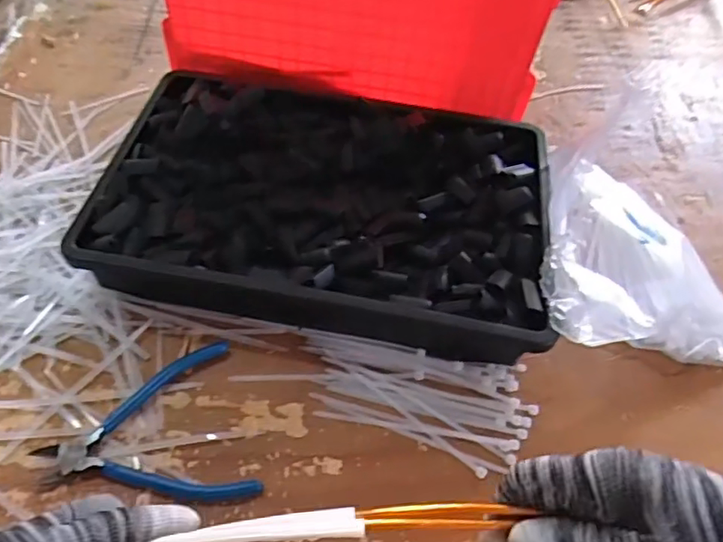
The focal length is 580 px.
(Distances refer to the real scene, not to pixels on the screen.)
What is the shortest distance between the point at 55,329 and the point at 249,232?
0.169m

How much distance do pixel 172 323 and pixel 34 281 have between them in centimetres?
11.9

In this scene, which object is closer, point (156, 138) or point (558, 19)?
point (156, 138)

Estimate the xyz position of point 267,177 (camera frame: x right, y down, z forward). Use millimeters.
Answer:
(-84, -84, 517)

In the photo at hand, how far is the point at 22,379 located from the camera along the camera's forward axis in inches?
16.61

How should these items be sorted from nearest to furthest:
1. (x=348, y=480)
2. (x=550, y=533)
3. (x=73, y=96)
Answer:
(x=550, y=533)
(x=348, y=480)
(x=73, y=96)

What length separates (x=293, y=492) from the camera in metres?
0.396

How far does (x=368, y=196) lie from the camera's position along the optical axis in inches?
20.65

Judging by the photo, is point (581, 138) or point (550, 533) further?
point (581, 138)

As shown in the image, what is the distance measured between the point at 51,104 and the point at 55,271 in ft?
0.786

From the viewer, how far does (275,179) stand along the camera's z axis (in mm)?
518

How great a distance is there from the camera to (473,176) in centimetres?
52.9

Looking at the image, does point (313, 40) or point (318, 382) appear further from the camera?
point (313, 40)

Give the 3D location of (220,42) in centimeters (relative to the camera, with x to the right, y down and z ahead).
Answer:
(-14.7, -23.9, 60.4)

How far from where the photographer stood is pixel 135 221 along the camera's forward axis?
45.3 centimetres

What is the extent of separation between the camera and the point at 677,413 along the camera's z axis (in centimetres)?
46.5

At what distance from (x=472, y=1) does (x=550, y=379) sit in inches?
13.22

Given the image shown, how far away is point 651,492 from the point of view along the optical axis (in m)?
0.245

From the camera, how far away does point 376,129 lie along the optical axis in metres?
0.549

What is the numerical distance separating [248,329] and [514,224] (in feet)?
0.773

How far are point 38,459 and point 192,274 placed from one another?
0.164 meters

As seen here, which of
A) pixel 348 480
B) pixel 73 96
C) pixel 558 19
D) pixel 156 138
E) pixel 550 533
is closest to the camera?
pixel 550 533

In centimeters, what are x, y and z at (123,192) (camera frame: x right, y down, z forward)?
(-19.3, -6.4, 46.4)
